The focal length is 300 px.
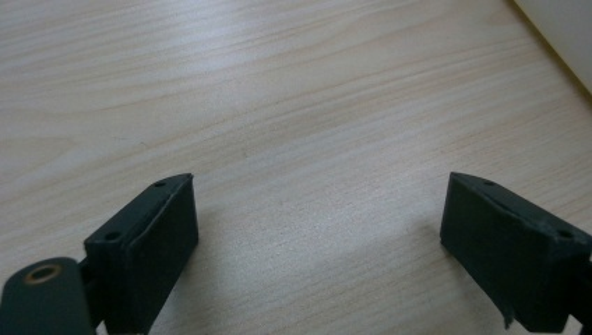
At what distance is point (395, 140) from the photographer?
11.9cm

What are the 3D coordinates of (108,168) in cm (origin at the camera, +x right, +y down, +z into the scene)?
(-6.8, 0.0, 11.0)

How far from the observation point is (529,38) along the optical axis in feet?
0.494

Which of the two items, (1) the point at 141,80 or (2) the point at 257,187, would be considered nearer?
(2) the point at 257,187

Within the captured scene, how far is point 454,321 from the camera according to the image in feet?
0.285

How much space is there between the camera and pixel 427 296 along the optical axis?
9.0cm

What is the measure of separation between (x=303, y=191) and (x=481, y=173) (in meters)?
0.067

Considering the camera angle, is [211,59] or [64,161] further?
[211,59]

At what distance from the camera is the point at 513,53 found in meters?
0.145

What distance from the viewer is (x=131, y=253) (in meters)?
0.055

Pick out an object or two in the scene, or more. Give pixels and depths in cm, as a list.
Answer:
- bin [557, 35]: 14.5 cm

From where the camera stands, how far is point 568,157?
11.5 centimetres

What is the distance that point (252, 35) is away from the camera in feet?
0.485

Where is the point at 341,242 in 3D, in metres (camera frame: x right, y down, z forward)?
(0.015, 0.024, 0.098)

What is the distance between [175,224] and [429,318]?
75 mm

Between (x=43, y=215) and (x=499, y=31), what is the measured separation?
213 mm

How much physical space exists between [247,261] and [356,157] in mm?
55

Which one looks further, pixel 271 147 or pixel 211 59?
pixel 211 59
